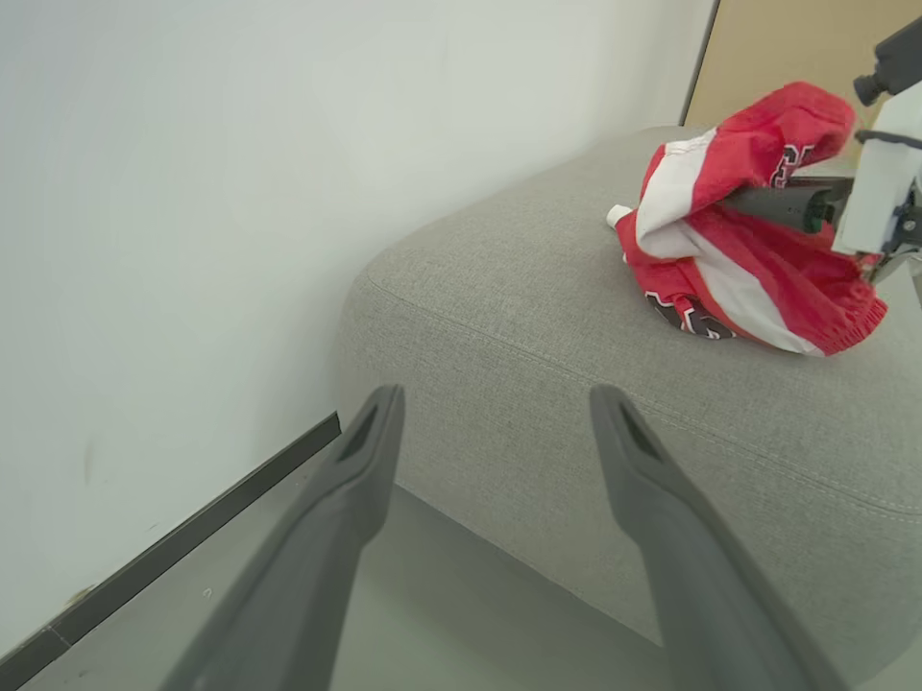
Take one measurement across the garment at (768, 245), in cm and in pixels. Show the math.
Real size ~ 17.0 cm
Opposite edges: (712, 130), (821, 354)
Size in the image = sqrt((821 - 712)**2 + (354 - 130)**2) = 249 px
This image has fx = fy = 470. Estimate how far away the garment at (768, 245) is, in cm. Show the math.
Depth = focal length * real size / size in the image = 470 * 17.0 / 249 = 32.1 cm
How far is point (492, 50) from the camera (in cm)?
62.5
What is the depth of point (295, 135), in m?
0.440
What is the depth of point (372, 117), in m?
0.506
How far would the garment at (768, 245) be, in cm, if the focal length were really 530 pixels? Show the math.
Depth = focal length * real size / size in the image = 530 * 17.0 / 249 = 36.2 cm
